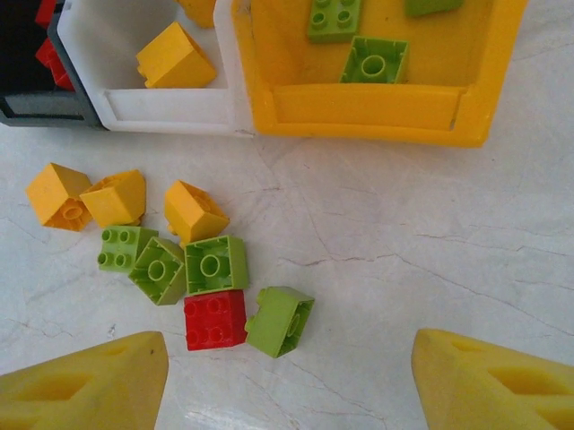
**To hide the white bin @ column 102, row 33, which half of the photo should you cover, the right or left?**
Left.

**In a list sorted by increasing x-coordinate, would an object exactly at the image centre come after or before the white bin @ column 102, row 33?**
After.

